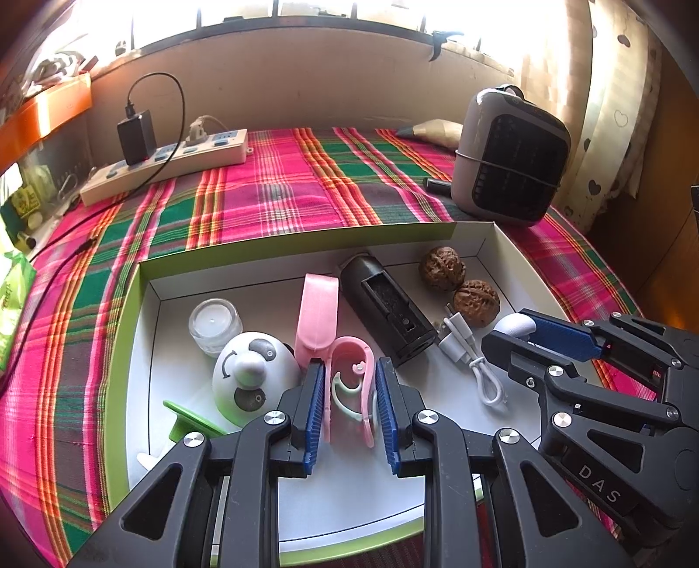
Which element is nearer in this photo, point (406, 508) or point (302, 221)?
point (406, 508)

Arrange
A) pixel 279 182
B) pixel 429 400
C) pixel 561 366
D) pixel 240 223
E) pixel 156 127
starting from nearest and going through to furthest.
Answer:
pixel 561 366 < pixel 429 400 < pixel 240 223 < pixel 279 182 < pixel 156 127

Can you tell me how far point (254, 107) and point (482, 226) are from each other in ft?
1.447

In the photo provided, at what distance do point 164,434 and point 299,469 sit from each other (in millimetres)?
83

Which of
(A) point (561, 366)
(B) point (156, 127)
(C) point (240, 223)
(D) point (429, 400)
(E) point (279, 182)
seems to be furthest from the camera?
(B) point (156, 127)

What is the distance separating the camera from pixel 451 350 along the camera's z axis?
0.139 meters

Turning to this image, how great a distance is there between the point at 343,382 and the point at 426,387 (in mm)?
46

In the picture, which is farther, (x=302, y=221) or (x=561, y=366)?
(x=302, y=221)

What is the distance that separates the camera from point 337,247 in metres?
0.156

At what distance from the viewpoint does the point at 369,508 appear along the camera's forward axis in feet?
0.296

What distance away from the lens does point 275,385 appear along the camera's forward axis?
0.107 meters

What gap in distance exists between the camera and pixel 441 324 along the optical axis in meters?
0.152

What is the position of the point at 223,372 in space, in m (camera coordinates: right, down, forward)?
(-0.052, 0.031, 0.101)

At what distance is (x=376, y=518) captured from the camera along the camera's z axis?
8.7 centimetres

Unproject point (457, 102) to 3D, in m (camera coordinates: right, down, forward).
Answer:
(0.231, -0.417, 0.432)

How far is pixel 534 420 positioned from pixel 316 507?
0.127 metres

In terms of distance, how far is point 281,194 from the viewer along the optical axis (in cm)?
22.6

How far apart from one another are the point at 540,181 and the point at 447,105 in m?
0.383

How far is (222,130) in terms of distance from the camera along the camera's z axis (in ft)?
1.252

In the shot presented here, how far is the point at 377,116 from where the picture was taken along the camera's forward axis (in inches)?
17.43

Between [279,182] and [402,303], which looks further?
[279,182]

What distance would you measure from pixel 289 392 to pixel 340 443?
0.125 ft

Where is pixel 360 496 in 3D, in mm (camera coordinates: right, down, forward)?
(5, 86, 94)
